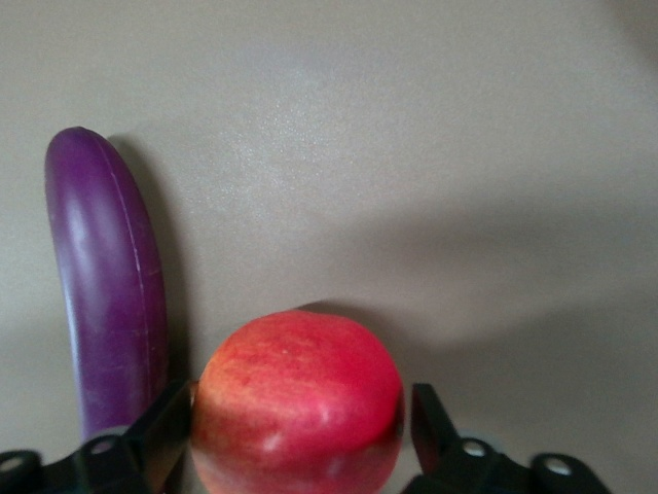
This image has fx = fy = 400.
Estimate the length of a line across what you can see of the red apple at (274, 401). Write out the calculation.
Physical span ≈ 7.5 cm
Endpoints: (194, 401), (403, 401)
Span in pixels = 403 - 194 = 209 px
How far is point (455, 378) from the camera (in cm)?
18.1
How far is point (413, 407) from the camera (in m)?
0.141
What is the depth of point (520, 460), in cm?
18.0
